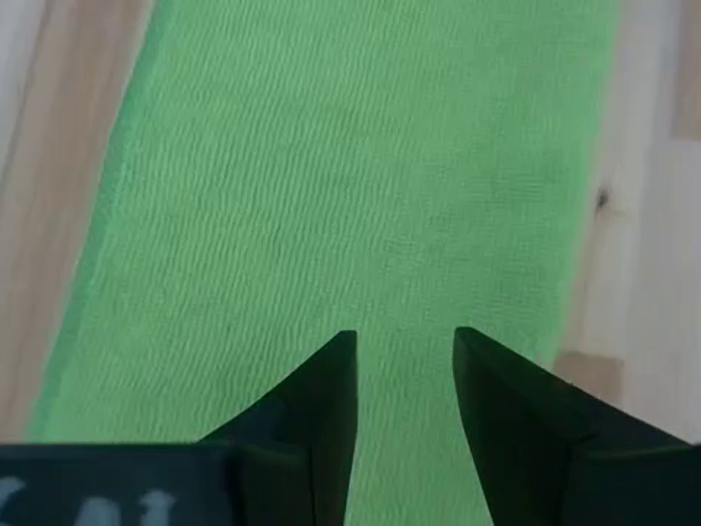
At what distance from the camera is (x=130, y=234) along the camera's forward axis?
0.163m

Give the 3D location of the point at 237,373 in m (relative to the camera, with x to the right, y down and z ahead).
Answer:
(-0.037, 0.036, 0.154)

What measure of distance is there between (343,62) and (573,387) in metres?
0.136

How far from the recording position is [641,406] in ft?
0.484

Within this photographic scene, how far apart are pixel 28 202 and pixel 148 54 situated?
2.65 inches

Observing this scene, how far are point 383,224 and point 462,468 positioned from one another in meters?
0.082

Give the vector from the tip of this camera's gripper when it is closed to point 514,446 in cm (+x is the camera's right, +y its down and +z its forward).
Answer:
(1.3, 0.8, -3.7)

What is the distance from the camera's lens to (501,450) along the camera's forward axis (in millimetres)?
77

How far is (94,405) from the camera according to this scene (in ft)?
0.509

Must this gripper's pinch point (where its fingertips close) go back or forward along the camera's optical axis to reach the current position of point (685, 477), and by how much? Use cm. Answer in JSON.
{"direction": "back", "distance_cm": 7.0}

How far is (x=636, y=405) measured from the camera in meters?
0.148

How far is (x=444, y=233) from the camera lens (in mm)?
157

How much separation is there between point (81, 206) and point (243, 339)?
0.243 feet

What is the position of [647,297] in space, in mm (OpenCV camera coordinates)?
(98, 11, 152)

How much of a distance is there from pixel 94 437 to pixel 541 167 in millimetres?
173

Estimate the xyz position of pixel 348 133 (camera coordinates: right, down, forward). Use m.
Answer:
(-0.001, -0.045, 0.164)

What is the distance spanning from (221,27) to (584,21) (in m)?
0.130

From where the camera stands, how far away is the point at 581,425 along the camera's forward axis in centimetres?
6.1

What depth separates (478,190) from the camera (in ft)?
0.519

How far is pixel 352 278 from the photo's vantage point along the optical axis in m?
0.157

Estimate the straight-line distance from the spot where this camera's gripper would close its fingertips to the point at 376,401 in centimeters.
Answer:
4.8

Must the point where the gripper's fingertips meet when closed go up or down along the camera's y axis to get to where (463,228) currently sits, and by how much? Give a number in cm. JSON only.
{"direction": "up", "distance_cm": 3.2}
